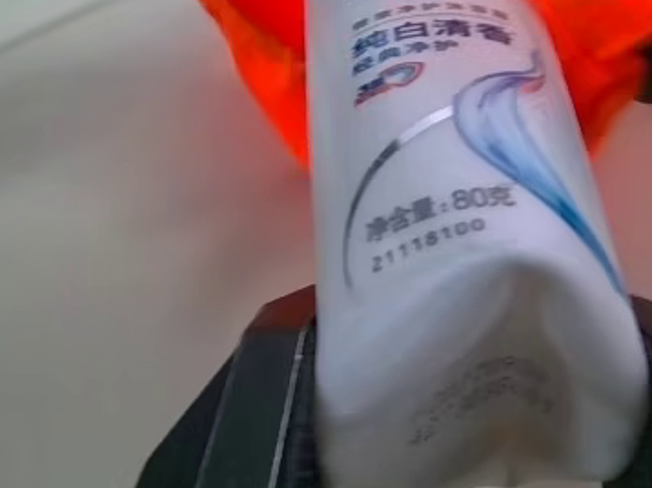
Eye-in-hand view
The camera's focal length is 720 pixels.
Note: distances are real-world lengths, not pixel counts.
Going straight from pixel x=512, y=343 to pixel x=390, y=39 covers 0.051 metres.
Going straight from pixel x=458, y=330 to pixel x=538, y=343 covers 0.008 metres.
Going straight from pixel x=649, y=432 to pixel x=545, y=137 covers 0.034 metres.
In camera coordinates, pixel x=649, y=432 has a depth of 0.067 metres.
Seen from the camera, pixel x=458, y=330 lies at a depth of 0.064 metres.
